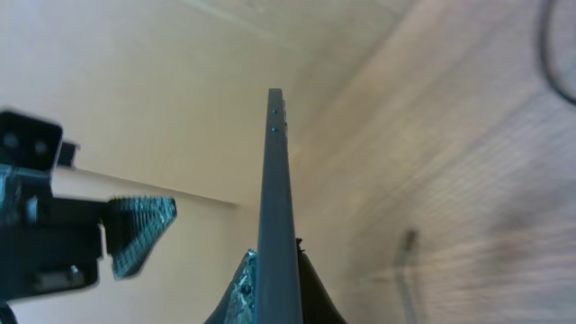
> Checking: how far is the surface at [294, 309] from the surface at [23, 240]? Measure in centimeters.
Estimated: 22.2 cm.
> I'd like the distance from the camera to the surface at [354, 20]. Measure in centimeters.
Maybe 49.4 cm.
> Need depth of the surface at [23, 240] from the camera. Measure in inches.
The camera is 7.6 in from the surface at [23, 240].
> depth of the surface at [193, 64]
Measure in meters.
Roughly 0.574 m from the viewpoint.
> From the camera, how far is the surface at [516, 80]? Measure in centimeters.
Roughly 29.9 cm from the viewpoint.
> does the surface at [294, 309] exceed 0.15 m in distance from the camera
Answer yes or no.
No.
